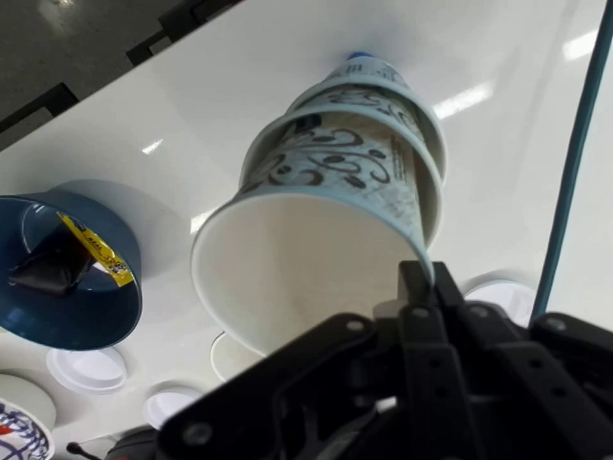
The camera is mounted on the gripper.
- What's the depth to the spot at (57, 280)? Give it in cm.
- Maybe 45.6 centimeters.
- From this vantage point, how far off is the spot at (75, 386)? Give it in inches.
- It's 23.6 inches away.
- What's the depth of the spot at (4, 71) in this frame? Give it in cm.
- Somewhere near 138.4 centimeters.
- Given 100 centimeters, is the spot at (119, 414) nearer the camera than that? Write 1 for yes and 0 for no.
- 1
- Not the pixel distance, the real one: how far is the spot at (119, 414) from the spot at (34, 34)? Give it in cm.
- Around 112.0 centimeters, point to point.
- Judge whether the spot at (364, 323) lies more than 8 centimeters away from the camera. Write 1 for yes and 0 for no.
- 1
